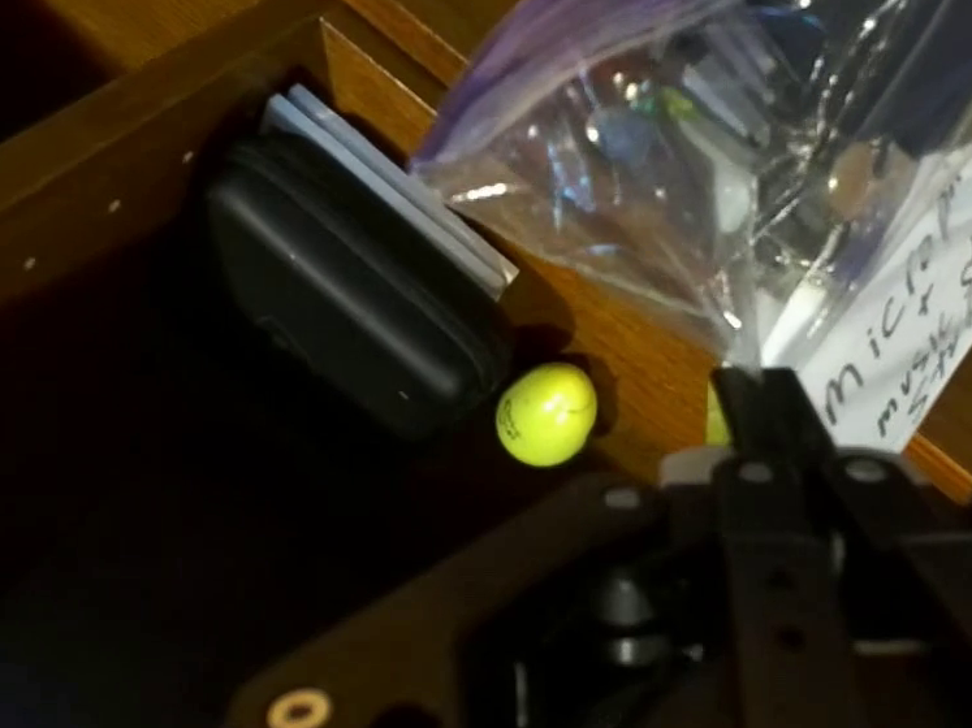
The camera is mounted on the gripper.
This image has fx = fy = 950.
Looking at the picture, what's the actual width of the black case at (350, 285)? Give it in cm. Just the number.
6.2

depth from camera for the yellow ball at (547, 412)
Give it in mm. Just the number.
364

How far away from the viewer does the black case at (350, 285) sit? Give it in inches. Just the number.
12.4

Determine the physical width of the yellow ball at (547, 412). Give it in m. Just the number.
0.045

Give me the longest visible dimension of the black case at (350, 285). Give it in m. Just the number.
0.115

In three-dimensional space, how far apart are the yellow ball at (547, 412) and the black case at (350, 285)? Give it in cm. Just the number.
9.2

